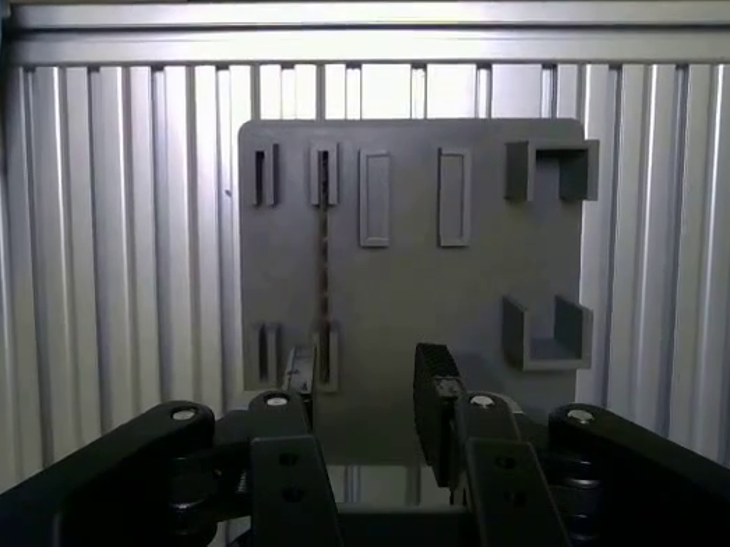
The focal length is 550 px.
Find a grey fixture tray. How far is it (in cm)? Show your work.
Pixel: (455, 212)
Endpoints: (242, 291), (577, 291)
Apparent size = 577 - 242 = 335 px
Physical size ≈ 20.5 cm
Depth = focal length · physical size / apparent size = 550 · 20.5 / 335 = 33.7 cm
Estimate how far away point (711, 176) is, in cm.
33.5
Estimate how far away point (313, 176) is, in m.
0.315
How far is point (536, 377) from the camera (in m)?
0.341
